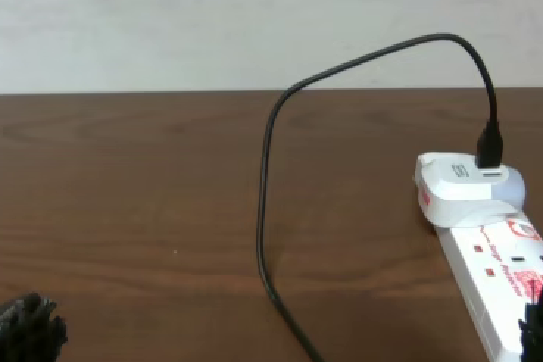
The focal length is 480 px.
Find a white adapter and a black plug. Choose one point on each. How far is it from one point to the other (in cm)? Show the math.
White adapter: at (470, 197), depth ≈ 32.7 cm
Black plug: at (489, 147), depth ≈ 33.7 cm
Gap in the image plane ≈ 3.9 cm
Depth gap = 33.7 - 32.7 = 1.0 cm
Distance = sqrt(gap in the image plane^2 + depth gap^2) = sqrt(3.9^2 + 1.0^2) = 4.0 cm
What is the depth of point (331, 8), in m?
0.560
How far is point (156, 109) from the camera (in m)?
0.575
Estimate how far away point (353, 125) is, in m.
0.516
